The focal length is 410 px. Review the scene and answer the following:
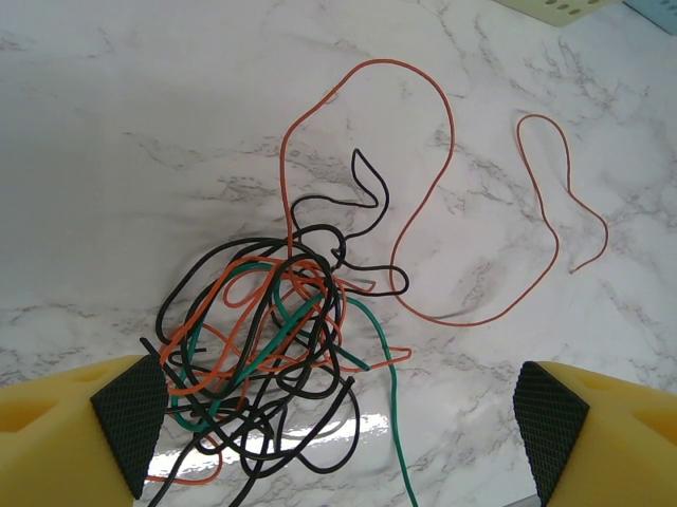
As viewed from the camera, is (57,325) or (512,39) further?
(512,39)

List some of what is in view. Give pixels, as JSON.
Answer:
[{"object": "loose red strand", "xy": [569, 169]}]

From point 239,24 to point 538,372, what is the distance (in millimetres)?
225

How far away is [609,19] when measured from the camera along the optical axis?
1.310ft

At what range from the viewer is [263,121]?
0.23m

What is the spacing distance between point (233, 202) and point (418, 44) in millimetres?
174

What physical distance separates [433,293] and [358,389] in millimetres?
80

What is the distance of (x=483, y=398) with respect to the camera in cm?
28.8

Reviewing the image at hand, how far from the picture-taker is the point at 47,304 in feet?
0.58

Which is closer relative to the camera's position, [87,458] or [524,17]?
[87,458]

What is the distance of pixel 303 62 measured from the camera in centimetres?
24.1

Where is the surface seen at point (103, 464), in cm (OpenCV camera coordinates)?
(-4.3, 3.9, 7.5)

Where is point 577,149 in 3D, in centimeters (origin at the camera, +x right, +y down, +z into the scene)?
(21.1, -9.1, 35.9)

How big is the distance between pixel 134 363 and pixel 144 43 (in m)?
0.18

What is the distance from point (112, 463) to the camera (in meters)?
0.08

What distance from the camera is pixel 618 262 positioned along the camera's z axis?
1.236 feet

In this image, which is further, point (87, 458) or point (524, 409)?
point (524, 409)

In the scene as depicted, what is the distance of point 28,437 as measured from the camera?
0.198 ft
